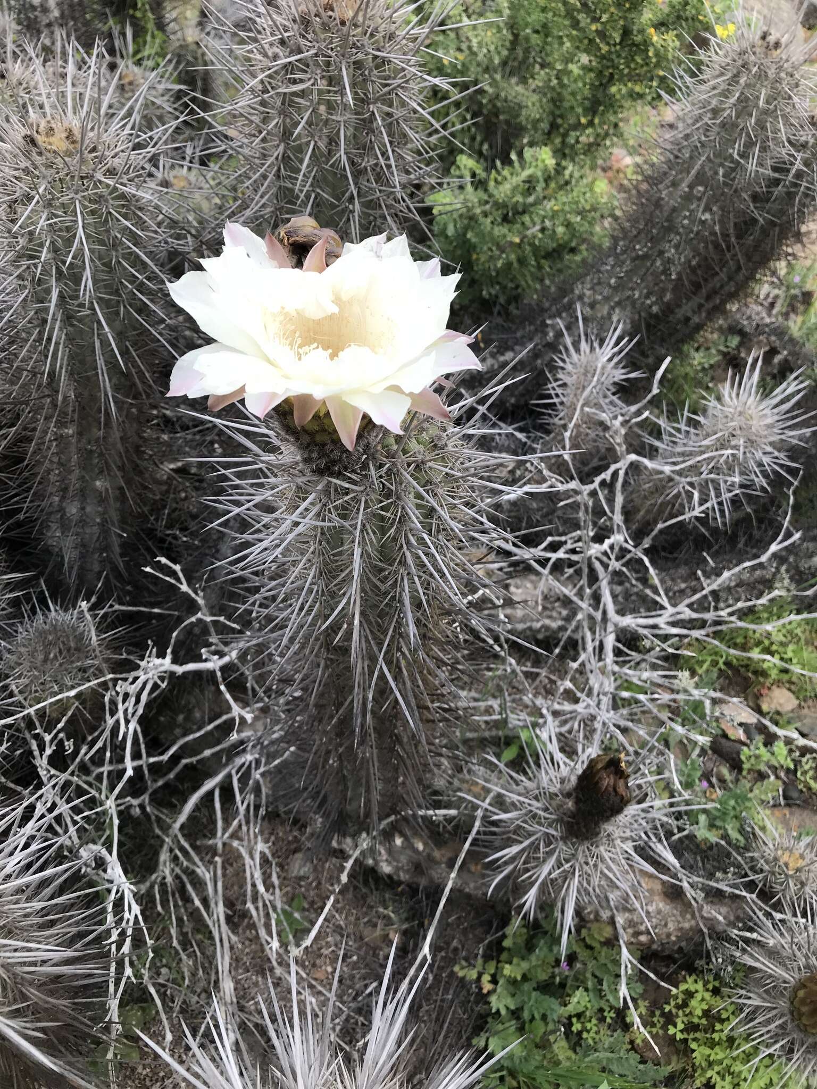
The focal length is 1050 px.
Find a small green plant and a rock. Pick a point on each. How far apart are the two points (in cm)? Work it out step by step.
Small green plant: at (723, 804), depth ~ 69.3 cm
Rock: at (633, 924), depth ~ 65.8 cm
Offset across the image ~ 9.5 cm
Depth offset = 69.3 - 65.8 = 3.5 cm
Total distance = sqrt(offset across the image**2 + depth offset**2) = sqrt(9.5**2 + 3.5**2) = 10.1 cm
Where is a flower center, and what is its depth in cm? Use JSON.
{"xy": [333, 330], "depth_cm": 41.1}
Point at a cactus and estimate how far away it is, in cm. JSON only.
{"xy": [349, 500], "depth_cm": 44.0}
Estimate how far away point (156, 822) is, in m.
0.708
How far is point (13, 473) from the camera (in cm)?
68.7
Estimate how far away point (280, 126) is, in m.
0.583
